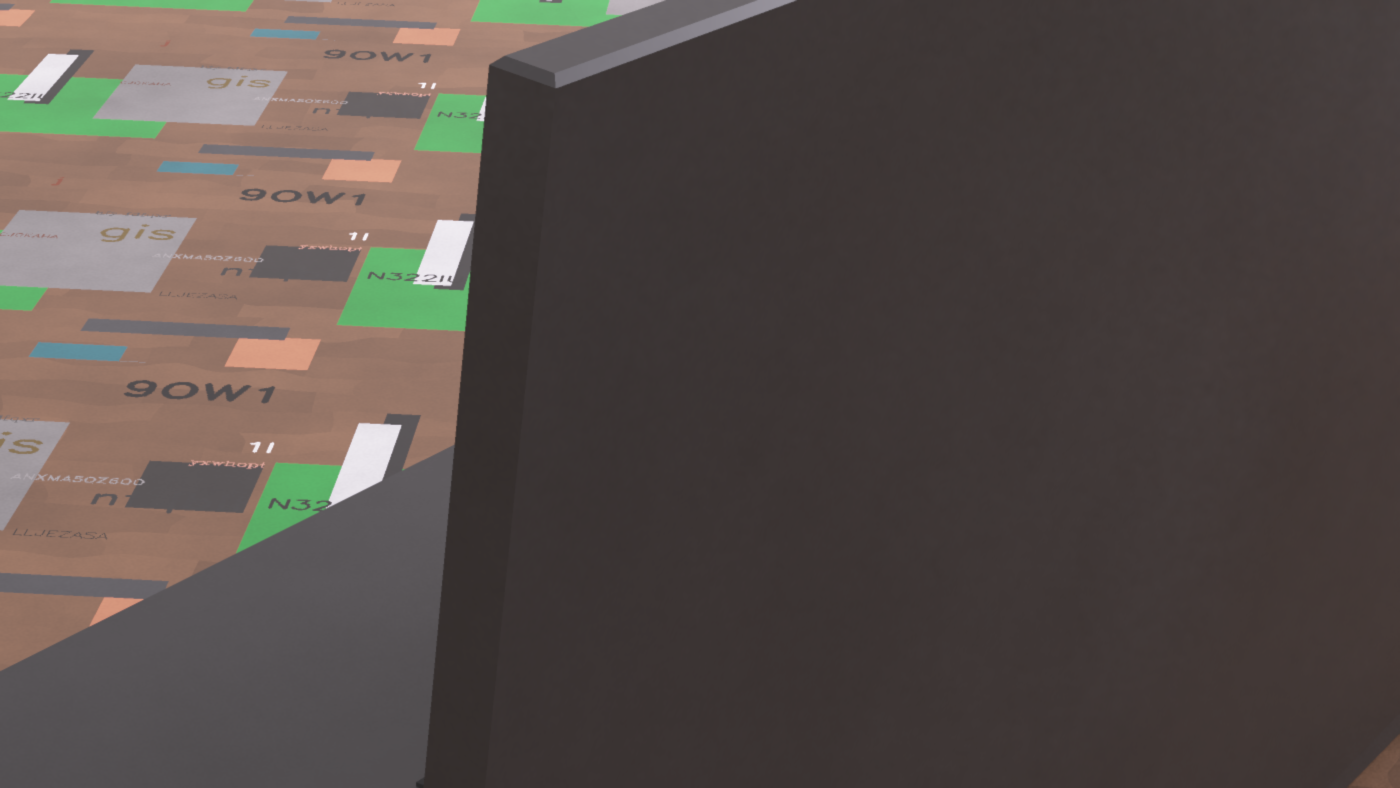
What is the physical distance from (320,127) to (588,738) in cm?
71.5

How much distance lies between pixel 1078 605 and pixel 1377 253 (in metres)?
0.105

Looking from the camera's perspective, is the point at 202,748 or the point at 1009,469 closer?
the point at 1009,469

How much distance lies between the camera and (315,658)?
635 mm

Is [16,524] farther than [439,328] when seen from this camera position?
No

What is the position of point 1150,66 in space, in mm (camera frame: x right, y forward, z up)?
(61, 399, 44)

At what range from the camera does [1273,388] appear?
0.490m

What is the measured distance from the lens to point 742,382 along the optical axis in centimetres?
33.2

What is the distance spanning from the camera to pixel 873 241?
0.347 metres

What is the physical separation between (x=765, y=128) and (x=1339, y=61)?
175 mm

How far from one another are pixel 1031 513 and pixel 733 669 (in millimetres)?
78

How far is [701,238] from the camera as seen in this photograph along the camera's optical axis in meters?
0.313

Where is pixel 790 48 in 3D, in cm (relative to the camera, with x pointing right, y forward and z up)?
(1.0, 31.5, 3.7)

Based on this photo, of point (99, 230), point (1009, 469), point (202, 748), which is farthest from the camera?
point (99, 230)

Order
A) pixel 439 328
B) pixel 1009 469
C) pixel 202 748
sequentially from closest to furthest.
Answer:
pixel 1009 469 < pixel 202 748 < pixel 439 328

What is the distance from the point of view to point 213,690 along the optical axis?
2.036 feet

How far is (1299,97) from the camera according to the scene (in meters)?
0.453

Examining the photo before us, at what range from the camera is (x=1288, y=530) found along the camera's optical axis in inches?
20.61

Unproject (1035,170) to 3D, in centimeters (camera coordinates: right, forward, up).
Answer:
(4.3, 37.9, 2.9)

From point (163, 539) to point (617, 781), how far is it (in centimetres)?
39.5

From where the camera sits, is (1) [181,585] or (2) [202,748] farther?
(1) [181,585]

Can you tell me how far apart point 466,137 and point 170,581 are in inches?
13.86

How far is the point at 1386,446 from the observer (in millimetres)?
558
